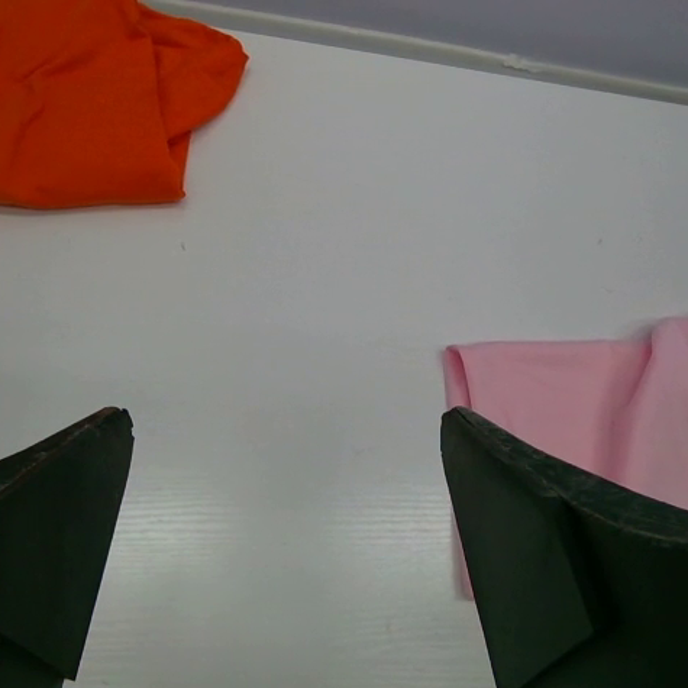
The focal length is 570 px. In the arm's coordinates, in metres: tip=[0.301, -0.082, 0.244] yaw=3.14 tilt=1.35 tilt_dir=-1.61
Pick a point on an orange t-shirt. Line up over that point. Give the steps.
Orange t-shirt: at (5, 102)
Going straight down, the gripper lands at: (236, 542)
Gap right in the picture: about -0.189 m
Gap up in the picture: about 0.301 m
Picture right, in the arm's axes = (cos(yaw), sin(yaw)) = (cos(3.14), sin(3.14)) = (-1.000, 0.002)
Picture up, in the arm's axes = (-sin(yaw), cos(yaw)) = (-0.002, -1.000)
Move = gap right * picture right + gap up * picture up = -0.189 * (-1.000, 0.002) + 0.301 * (-0.002, -1.000) = (0.188, -0.301) m
Goal = tip + move = (0.301, -0.082) + (0.188, -0.301) = (0.489, -0.383) m
Distance to move = sqrt(0.188^2 + (-0.301)^2) = 0.355 m
Lined up before the move (within 0.02 m)? 0.355 >= 0.02, so no
